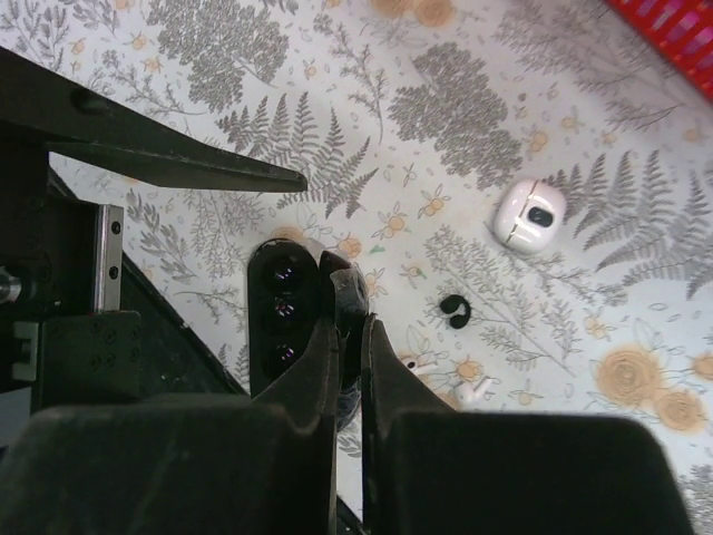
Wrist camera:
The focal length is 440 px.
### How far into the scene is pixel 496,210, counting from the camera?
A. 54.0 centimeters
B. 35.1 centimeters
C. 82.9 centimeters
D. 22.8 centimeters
B. 35.1 centimeters

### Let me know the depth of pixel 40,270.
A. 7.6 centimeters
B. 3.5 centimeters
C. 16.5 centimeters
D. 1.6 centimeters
C. 16.5 centimeters

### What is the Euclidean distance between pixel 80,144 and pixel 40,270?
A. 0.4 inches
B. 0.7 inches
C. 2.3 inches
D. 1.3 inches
C. 2.3 inches

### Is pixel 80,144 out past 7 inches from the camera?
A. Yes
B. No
B. No

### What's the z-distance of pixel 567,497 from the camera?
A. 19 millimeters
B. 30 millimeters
B. 30 millimeters

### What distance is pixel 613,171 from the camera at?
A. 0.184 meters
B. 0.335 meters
B. 0.335 meters

